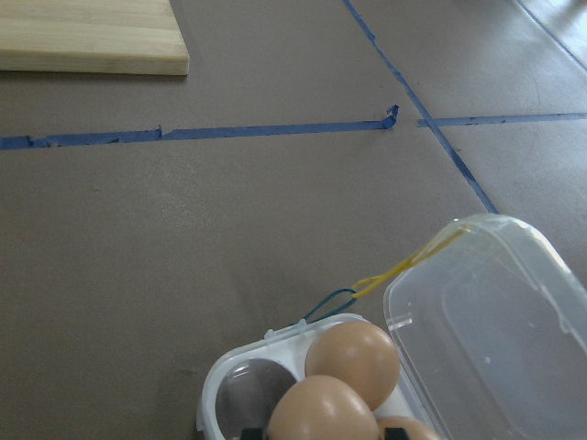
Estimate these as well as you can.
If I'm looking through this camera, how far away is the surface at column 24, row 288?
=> about 8.6 in
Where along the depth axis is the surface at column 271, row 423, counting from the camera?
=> about 6.5 in
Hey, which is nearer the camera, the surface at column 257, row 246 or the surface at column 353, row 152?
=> the surface at column 257, row 246
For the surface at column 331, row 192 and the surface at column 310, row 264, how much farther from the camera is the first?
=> about 1.7 in
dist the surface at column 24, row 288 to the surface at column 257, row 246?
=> about 5.2 in
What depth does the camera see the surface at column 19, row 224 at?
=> about 9.3 in
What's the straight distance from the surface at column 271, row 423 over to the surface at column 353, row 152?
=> about 9.8 in
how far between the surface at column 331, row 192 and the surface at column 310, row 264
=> about 2.7 in
